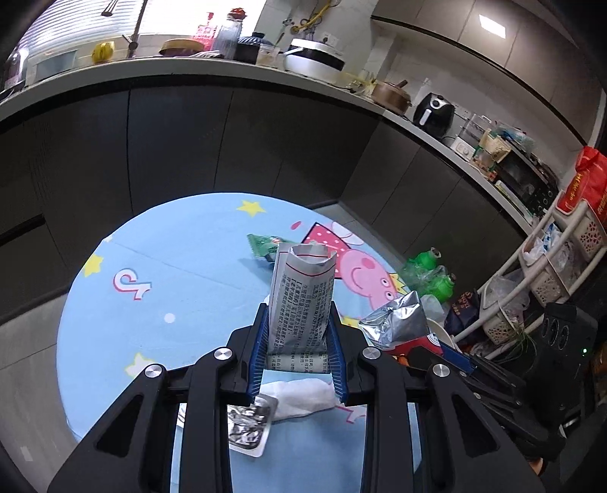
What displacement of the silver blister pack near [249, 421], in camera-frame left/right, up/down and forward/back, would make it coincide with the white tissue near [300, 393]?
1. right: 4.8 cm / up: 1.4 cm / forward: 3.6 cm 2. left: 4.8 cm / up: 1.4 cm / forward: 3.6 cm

1

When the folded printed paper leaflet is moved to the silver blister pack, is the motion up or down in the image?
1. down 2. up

1

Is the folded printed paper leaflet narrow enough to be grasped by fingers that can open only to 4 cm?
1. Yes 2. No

1

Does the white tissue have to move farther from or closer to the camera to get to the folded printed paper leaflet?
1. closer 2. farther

1

